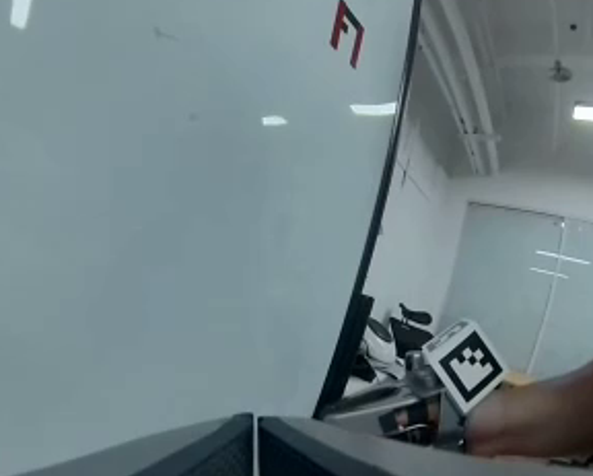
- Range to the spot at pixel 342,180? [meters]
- 0.313 m.
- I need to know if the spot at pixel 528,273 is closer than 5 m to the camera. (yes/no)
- Yes.
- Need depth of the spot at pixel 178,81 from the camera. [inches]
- 6.4 in.
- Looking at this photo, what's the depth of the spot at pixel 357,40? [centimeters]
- 29.7 cm.
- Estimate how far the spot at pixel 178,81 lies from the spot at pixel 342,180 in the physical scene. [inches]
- 7.5 in.
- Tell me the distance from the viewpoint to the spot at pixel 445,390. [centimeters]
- 27.5 cm.
